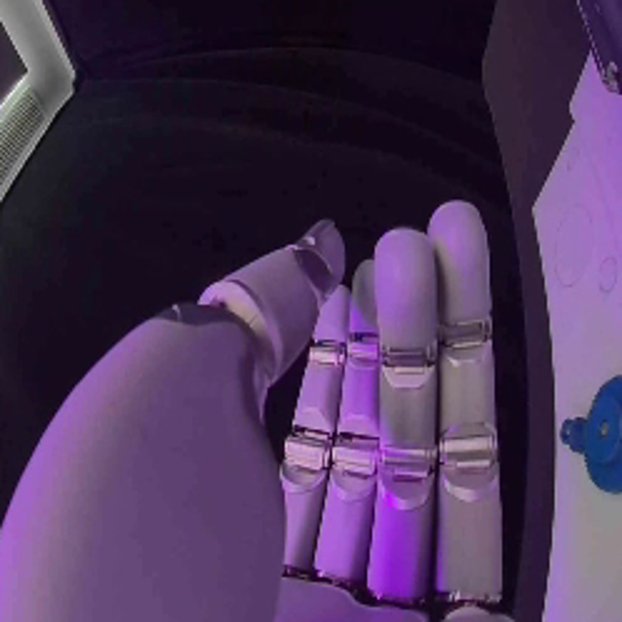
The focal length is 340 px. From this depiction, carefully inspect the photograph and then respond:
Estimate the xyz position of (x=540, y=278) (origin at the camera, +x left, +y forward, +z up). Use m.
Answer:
(-0.233, 0.308, 0.033)

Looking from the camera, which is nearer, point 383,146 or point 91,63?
point 383,146

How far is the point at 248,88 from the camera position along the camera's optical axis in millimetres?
1072

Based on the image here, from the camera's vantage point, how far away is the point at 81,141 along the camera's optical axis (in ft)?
3.764

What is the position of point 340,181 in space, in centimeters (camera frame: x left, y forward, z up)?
(-7.6, 81.6, 25.2)

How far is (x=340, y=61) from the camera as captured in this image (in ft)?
3.567

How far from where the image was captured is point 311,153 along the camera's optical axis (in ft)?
2.866

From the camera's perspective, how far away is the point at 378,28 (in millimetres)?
1019

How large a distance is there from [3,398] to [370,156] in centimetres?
110.2

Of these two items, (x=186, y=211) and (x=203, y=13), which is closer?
(x=186, y=211)

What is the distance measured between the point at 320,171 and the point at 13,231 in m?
1.141

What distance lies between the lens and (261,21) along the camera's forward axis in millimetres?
1143

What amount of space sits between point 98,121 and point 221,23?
0.602m

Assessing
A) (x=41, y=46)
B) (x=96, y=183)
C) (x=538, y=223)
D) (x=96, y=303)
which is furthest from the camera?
(x=41, y=46)

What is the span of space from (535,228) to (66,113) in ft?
6.290

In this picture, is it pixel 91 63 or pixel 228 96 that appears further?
pixel 91 63

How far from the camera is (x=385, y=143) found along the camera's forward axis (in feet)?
2.846

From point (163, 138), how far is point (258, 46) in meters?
0.515

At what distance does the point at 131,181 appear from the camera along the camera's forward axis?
3.073ft

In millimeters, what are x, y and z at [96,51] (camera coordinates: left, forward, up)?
(1081, 1425, 1188)

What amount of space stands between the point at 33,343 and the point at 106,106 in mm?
984

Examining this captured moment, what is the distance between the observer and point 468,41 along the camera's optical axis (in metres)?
0.916

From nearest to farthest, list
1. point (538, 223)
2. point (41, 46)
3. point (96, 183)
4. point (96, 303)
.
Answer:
1. point (538, 223)
2. point (96, 303)
3. point (96, 183)
4. point (41, 46)
